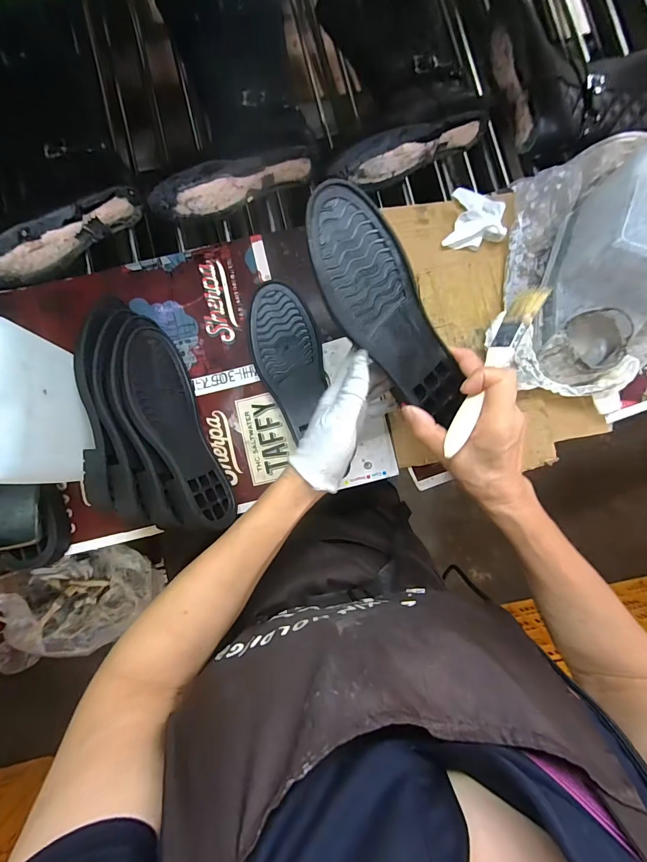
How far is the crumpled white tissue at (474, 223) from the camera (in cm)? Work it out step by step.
Opposite edges: (444, 238), (505, 238)
Real size parallel to the image plane ≈ 7.4 cm
Size in the image = 505 − 444 = 61 px
Focal length ≈ 380 px
Depth = focal length × real size / size in the image = 380 × 7.4 / 61 = 46.1 cm
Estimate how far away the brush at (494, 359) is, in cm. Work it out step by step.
Opposite edges: (538, 287), (444, 457)
Real size parallel to the image plane ≈ 16.4 cm
Size in the image = √((538 − 444)² + (457 − 287)²) = 194 px
Depth = focal length × real size / size in the image = 380 × 16.4 / 194 = 32.1 cm
